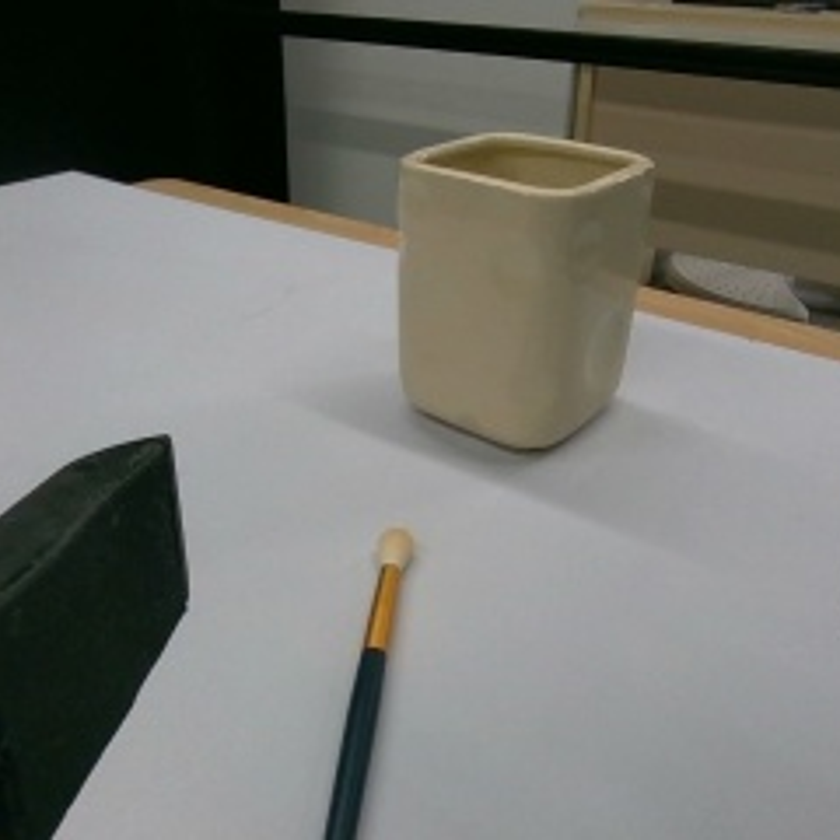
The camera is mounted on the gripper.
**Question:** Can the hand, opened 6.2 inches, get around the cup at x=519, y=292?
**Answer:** yes

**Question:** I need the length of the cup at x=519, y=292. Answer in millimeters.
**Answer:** 134 millimeters

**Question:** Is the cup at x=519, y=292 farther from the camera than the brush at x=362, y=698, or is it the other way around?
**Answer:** the cup

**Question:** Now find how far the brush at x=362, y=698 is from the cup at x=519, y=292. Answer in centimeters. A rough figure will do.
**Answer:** 14 centimeters

